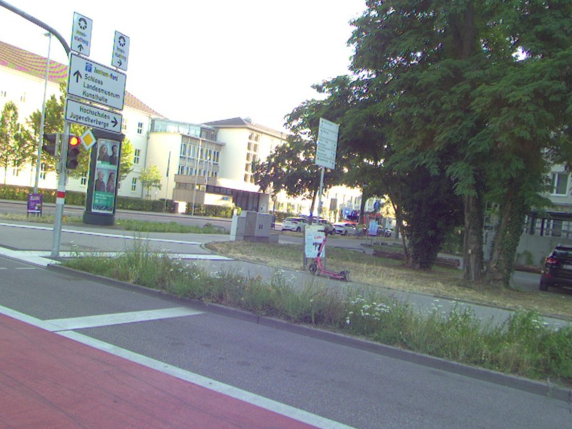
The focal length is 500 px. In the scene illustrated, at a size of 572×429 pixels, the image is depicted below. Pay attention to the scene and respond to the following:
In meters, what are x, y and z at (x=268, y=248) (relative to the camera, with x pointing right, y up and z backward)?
(-0.73, -1.33, -20.72)

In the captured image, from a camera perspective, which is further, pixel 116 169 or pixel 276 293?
pixel 116 169

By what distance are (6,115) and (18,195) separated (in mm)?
8205

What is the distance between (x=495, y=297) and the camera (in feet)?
44.5

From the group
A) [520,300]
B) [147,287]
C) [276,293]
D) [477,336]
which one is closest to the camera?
[477,336]

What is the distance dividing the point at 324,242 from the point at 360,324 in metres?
5.26

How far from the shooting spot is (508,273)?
1595 cm

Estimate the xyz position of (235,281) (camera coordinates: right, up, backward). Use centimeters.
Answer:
(-94, -117, -905)

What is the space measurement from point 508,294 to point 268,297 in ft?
30.3

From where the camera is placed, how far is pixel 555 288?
2033cm

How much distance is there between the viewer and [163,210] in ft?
188

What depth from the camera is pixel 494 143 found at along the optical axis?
1312 centimetres

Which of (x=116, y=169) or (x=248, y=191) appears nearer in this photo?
(x=116, y=169)

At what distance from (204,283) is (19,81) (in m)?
56.2

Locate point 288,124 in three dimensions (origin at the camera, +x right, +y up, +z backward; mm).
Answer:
(118, 6684, -39199)

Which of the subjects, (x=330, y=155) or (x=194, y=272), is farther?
(x=330, y=155)

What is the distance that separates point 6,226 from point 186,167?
56352mm

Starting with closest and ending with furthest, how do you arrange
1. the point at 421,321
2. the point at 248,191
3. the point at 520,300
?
the point at 421,321 → the point at 520,300 → the point at 248,191

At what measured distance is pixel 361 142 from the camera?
20037 mm

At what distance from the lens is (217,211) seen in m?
62.0

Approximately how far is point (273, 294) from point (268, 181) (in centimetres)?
2972

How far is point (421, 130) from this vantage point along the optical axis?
52.5 ft

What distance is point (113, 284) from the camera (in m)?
9.59
